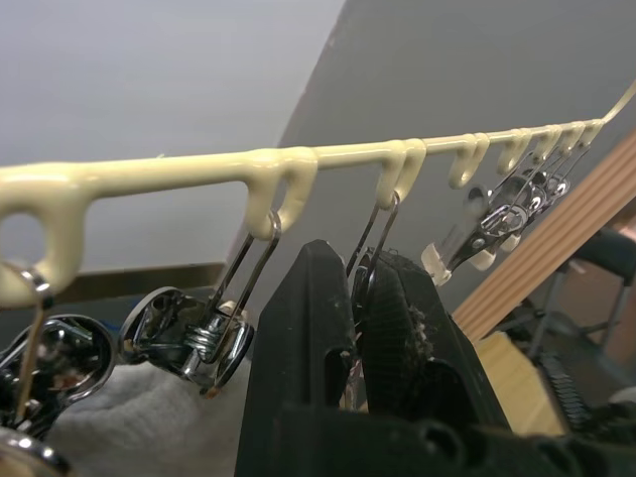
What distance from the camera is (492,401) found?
6.1 cm

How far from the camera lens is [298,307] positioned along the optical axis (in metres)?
0.071

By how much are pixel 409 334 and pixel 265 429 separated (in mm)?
29

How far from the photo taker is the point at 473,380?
0.203 ft

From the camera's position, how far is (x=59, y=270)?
67 millimetres

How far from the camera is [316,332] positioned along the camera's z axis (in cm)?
6.5

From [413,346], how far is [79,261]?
0.063 meters

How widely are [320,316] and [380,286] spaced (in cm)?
2.1

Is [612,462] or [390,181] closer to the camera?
[612,462]

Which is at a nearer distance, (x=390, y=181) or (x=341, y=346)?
(x=341, y=346)

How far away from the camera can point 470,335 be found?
1.708 feet

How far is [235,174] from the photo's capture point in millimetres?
74

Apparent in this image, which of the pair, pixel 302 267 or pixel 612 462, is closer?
pixel 612 462

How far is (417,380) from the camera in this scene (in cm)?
6.5

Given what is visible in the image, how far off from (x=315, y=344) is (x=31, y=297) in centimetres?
4.6

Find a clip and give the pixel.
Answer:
(370, 260)

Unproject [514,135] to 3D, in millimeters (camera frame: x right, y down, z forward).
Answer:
(74, -39, 147)

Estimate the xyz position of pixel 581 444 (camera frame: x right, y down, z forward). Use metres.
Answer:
(0.036, 0.028, 0.052)
